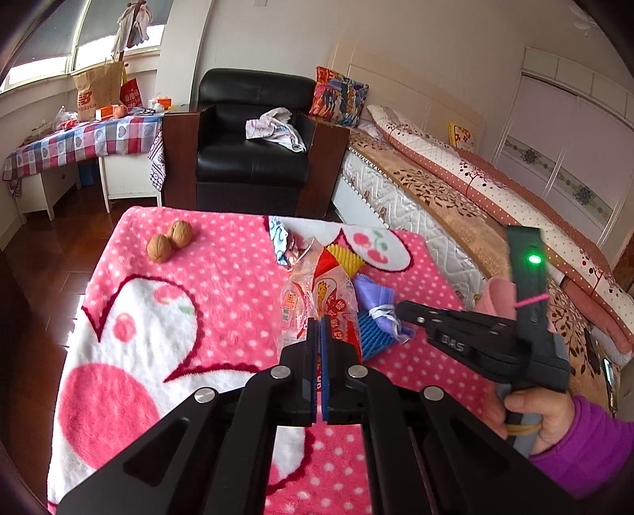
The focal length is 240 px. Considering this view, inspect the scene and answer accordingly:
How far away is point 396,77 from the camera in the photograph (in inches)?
56.12

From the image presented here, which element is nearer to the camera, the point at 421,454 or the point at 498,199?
the point at 421,454

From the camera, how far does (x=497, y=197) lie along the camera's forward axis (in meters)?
0.682

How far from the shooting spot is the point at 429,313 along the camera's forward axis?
0.658ft

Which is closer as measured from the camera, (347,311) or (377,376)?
(377,376)

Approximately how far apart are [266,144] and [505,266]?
3.883 feet

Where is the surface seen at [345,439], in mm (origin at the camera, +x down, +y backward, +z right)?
(150, -164, 23)

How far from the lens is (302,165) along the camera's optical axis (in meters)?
1.146

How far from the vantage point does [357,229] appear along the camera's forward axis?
407 millimetres

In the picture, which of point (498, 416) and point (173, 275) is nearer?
point (498, 416)

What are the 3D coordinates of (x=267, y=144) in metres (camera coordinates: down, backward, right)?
(-0.610, -1.156, -0.265)

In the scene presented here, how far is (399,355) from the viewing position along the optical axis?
0.249m

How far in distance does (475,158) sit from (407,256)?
1.892 metres

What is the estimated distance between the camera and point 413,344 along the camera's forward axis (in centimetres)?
26.4

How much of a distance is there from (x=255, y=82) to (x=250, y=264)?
148.9 cm

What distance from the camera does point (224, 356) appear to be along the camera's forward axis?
20.1cm

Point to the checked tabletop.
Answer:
(80, 139)

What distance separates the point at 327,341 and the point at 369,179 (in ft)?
3.379
